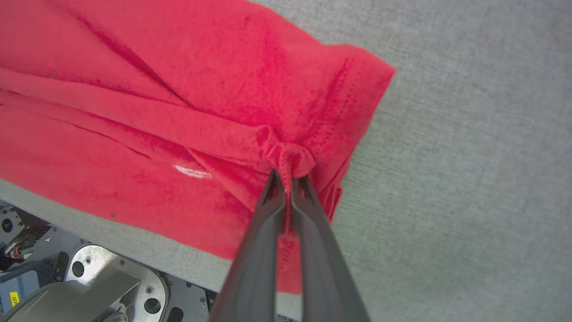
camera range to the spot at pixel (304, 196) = 8.6 cm
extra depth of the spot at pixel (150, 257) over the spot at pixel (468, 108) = 3.2 cm
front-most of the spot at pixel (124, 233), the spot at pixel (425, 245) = the spot at pixel (425, 245)
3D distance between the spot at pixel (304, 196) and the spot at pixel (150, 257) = 12.1 cm
